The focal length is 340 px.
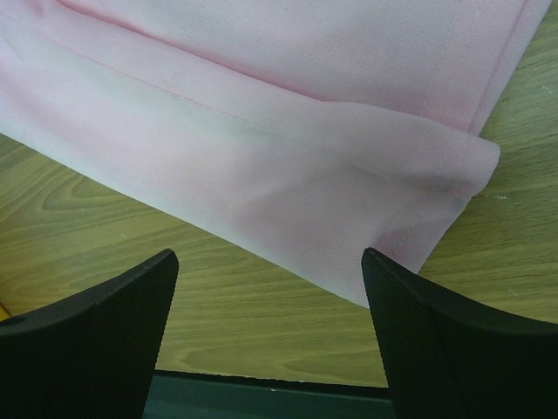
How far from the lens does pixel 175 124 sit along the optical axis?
0.177 metres

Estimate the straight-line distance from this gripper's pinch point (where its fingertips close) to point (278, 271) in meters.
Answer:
0.058

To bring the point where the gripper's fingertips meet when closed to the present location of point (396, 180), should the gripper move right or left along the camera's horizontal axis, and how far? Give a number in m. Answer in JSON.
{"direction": "right", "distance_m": 0.053}

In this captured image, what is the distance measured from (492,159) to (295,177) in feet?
0.264

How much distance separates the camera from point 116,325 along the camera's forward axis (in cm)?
9.6

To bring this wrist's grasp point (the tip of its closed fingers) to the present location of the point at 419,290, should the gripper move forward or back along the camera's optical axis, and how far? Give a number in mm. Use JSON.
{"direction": "back", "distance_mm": 53}

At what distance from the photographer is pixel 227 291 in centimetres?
23.1

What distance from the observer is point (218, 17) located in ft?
0.466

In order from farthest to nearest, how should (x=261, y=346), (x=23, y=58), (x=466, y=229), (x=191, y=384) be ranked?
(x=191, y=384)
(x=261, y=346)
(x=23, y=58)
(x=466, y=229)

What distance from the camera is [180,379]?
0.326 meters

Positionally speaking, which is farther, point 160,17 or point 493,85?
point 160,17

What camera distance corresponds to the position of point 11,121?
21.2 centimetres

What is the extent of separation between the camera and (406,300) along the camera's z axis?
98 mm

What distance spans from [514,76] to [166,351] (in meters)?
0.317

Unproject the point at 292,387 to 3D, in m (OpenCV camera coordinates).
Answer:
(0.009, 0.135, 0.262)

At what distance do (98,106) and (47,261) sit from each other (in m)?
0.192

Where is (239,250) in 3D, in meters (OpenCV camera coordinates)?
(-0.025, 0.024, 0.208)

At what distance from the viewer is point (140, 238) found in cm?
23.8

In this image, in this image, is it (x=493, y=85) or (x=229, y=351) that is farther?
(x=229, y=351)

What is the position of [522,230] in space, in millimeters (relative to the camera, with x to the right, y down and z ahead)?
(99, 8, 139)

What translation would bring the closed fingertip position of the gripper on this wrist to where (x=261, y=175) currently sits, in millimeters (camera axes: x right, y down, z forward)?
(-4, -38, 21)

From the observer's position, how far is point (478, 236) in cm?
14.7

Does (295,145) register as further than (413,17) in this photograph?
Yes

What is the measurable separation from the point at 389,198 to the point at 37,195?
260 millimetres

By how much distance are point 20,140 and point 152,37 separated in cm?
12.6

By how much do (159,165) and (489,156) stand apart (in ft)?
0.529

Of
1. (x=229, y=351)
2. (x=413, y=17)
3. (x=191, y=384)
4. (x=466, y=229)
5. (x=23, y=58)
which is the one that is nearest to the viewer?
(x=413, y=17)
